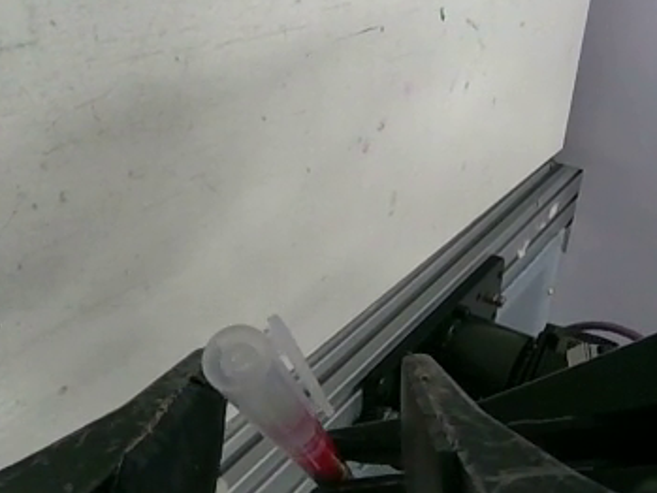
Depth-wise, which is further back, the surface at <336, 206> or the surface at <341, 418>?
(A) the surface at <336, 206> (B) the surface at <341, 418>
B
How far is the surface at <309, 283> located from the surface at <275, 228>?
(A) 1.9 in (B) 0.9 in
A
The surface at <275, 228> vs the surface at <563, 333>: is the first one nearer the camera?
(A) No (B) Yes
B
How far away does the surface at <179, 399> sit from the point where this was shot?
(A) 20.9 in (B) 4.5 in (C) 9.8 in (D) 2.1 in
B
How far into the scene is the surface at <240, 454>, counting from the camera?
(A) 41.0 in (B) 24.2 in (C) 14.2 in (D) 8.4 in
C
